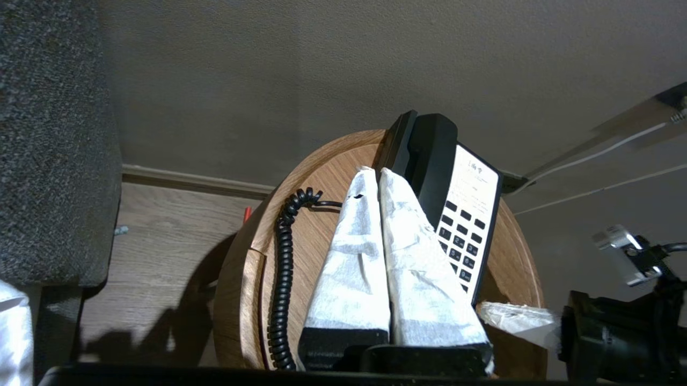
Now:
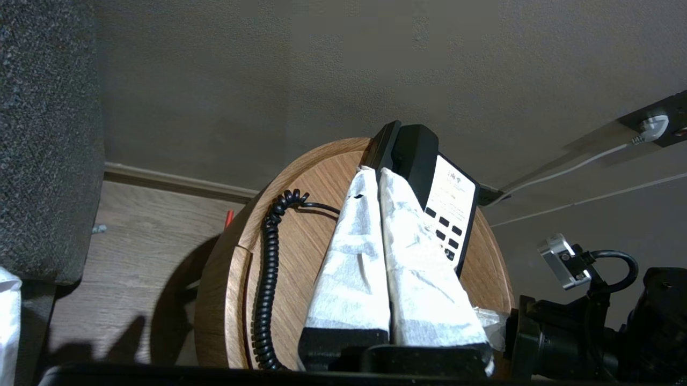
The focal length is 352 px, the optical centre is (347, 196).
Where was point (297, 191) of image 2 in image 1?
[310, 189]
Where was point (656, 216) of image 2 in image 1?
out of view
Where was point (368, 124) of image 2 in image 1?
[383, 114]
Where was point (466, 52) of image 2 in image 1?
[484, 34]
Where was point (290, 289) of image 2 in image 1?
[306, 291]
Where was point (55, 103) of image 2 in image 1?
[60, 111]
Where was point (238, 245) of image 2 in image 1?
[251, 248]
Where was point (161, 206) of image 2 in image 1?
[180, 205]
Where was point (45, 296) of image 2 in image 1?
[71, 299]
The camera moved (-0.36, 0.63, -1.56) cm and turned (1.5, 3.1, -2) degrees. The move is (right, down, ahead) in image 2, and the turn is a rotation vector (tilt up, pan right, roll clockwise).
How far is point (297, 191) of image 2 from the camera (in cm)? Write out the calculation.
Match in image 1: (310, 189)
Lens distortion: small
Corrected for the turn = (310, 189) rotated by (-1.5, -3.1, 2) degrees = (291, 197)
Disparity in x = 291 - 297 = -6 px, too small to triangulate
Depth ≈ 36.4 cm
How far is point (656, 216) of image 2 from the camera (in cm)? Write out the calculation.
Match in image 1: out of view, so can't triangulate
Depth ≈ 82.3 cm
